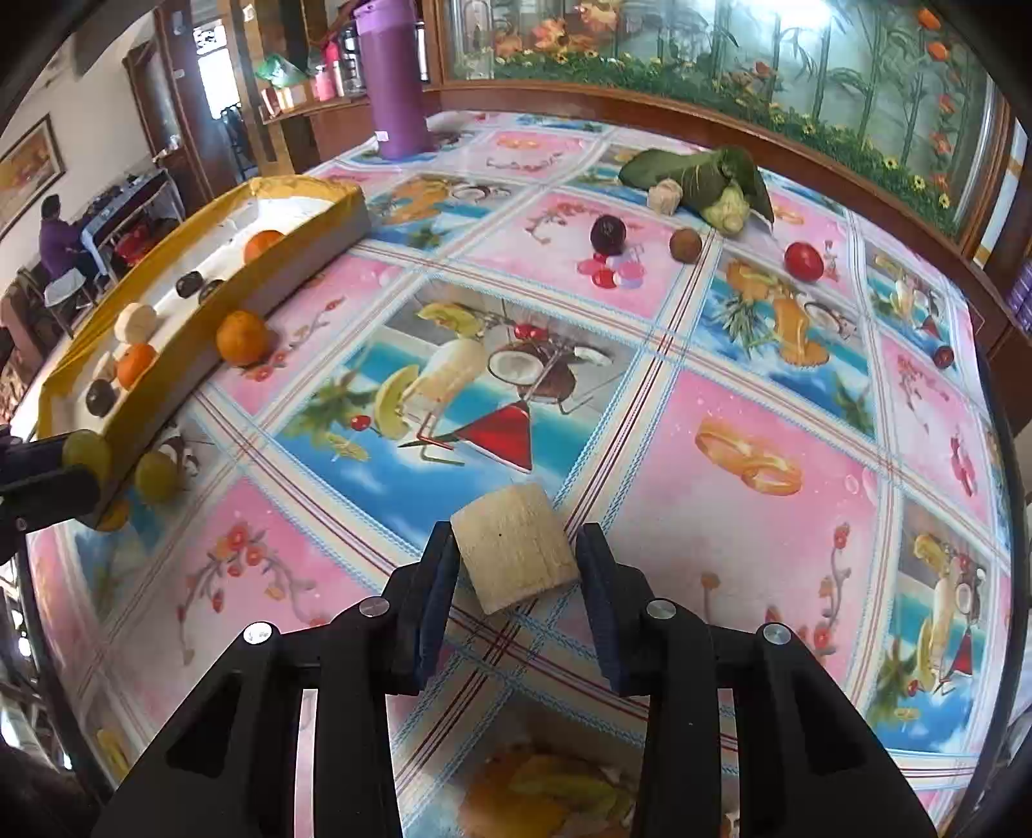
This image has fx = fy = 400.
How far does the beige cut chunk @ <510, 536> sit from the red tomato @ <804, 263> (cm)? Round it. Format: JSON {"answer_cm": 28}
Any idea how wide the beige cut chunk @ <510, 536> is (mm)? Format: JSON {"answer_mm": 28}
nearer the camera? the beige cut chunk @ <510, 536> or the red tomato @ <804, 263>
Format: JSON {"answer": "beige cut chunk"}
